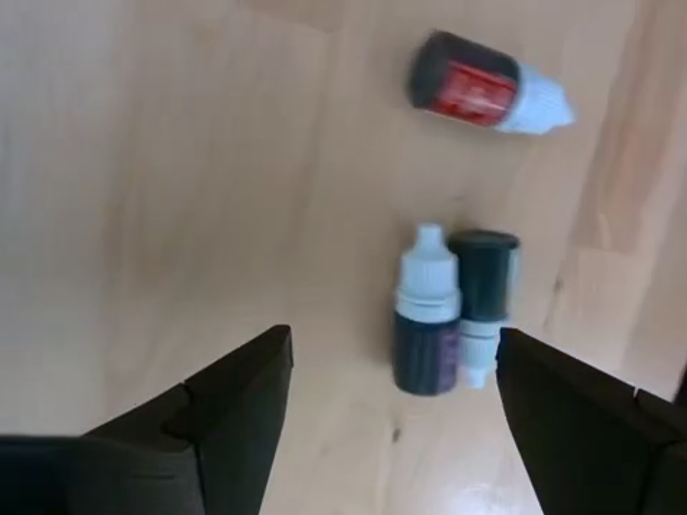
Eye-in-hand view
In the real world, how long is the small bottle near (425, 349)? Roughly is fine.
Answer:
Somewhere around 50 mm.
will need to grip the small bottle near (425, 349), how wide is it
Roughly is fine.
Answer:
My estimate is 18 mm.
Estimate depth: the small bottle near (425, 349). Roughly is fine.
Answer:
131 mm, roughly.
